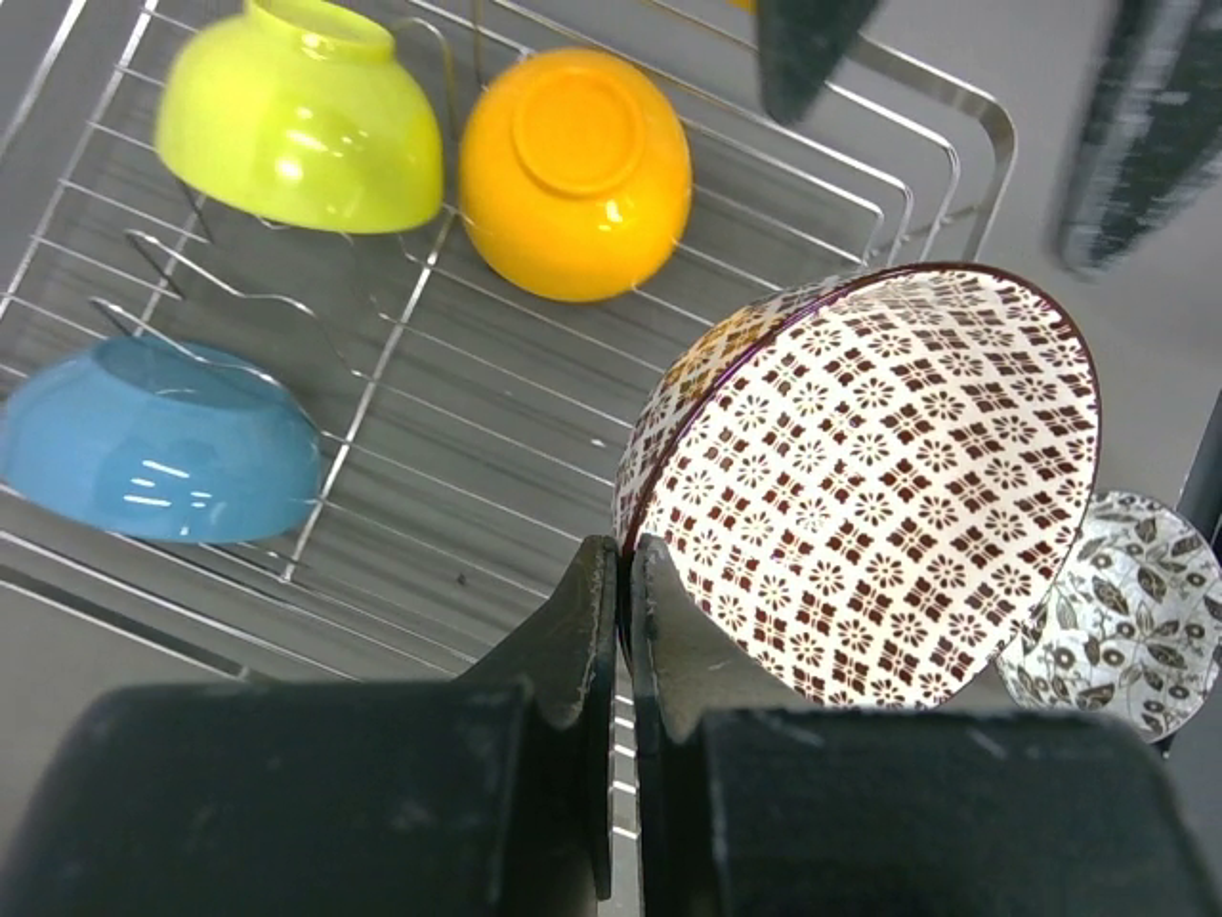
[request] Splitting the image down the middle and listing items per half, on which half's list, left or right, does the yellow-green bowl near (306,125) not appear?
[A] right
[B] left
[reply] A
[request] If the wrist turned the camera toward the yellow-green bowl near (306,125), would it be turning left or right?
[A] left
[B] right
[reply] A
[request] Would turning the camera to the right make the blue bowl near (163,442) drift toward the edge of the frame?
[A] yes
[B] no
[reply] A
